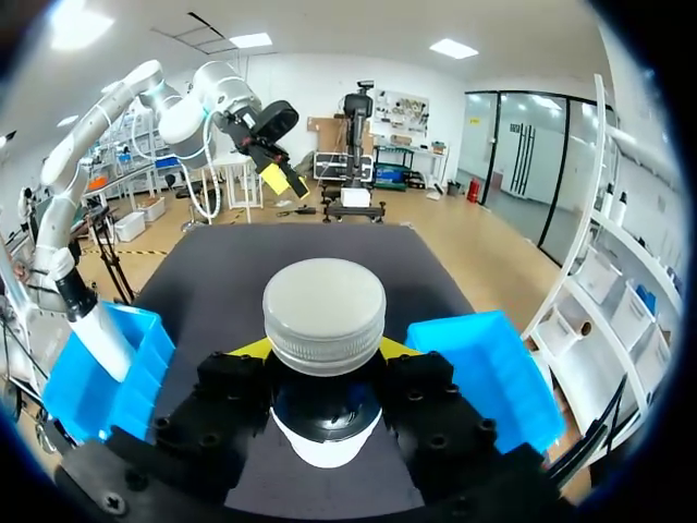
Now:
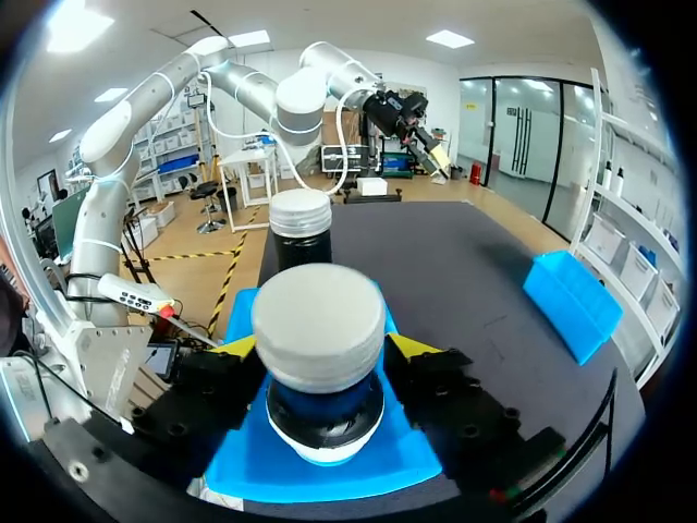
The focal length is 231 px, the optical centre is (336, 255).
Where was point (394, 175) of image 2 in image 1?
[387, 187]
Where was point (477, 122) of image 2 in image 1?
[480, 137]
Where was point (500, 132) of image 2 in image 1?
[502, 149]
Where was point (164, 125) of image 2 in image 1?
hidden
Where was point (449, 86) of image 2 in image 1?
[454, 99]
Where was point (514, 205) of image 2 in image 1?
[510, 226]
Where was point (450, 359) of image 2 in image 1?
on the gripper
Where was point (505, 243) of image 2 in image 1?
[424, 282]
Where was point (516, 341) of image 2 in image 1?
hidden
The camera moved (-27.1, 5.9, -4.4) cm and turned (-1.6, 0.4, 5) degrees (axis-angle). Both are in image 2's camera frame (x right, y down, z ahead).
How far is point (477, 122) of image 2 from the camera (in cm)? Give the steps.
Same point in image 1: (480, 137)
Lens distortion: too large to triangulate
Depth ≈ 336.0 cm
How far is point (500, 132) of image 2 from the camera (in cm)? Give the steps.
Same point in image 1: (502, 149)
Lens distortion: too large to triangulate
Depth ≈ 290.4 cm
